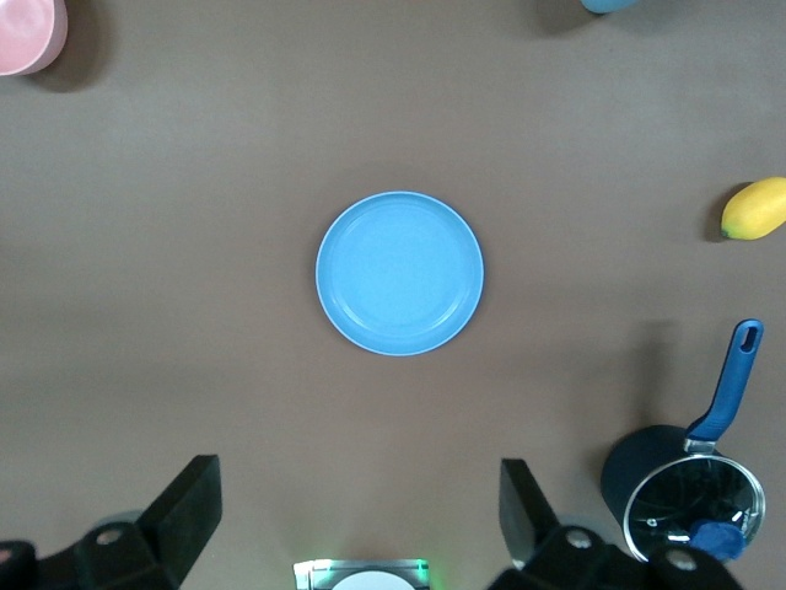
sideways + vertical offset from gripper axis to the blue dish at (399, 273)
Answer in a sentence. Move the gripper 2 centimeters to the right and 4 centimeters up.
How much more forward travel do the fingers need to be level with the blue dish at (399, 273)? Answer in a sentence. It's 42 centimeters.
